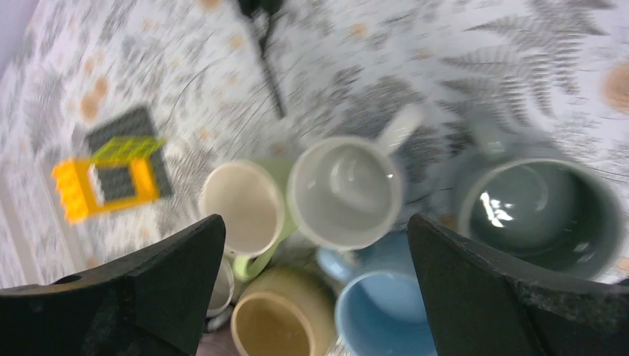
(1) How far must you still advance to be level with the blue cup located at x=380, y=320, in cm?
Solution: 0.7 cm
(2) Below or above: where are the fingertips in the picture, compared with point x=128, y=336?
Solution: above
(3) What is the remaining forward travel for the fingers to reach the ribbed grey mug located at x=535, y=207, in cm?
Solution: 7.5 cm
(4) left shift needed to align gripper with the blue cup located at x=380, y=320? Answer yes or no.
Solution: no
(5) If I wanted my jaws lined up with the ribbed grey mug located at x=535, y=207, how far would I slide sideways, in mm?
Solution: right 186 mm
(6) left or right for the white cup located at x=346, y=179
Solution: right
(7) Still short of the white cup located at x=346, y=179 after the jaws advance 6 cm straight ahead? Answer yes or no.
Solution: yes
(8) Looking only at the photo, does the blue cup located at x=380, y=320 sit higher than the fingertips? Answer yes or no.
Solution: no
